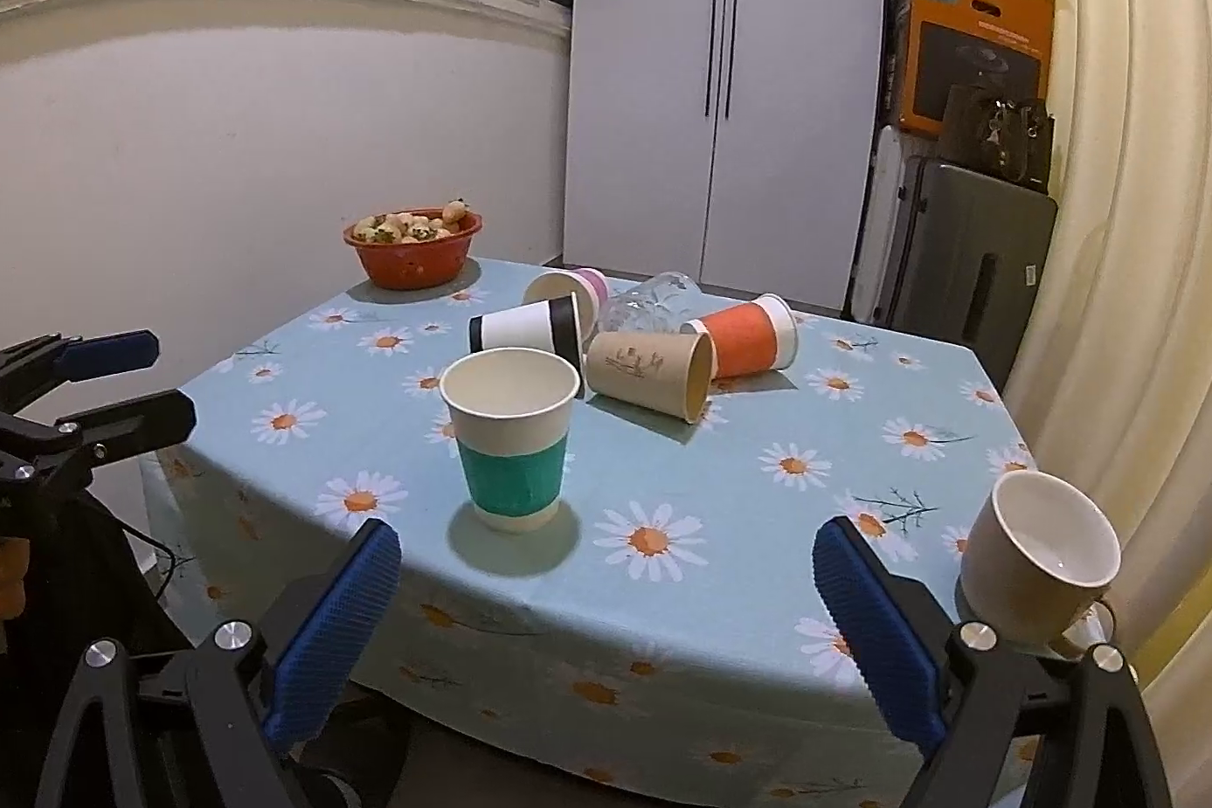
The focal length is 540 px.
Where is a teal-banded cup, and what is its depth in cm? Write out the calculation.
Position in the image: (489, 381)
Opposite edges: (499, 347), (549, 520)
Size in pixels = sqrt((549 - 499)**2 + (520 - 347)**2) = 180 px
Physical size ~ 10.6 cm
Depth = focal length * physical size / size in pixels = 540 * 10.6 / 180 = 31.8 cm
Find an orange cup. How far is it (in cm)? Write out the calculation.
Position in the image: (757, 334)
Opposite edges: (731, 307), (755, 373)
Size in pixels = sqrt((755 - 731)**2 + (373 - 307)**2) = 70 px
Physical size ~ 6.3 cm
Depth = focal length * physical size / size in pixels = 540 * 6.3 / 70 = 48.6 cm
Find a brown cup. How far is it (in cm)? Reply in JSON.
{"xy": [650, 369], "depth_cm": 39.5}
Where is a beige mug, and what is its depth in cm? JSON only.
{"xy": [1014, 594], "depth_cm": 20.4}
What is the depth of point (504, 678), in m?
0.30
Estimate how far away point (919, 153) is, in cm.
115.5
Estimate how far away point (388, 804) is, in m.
0.43
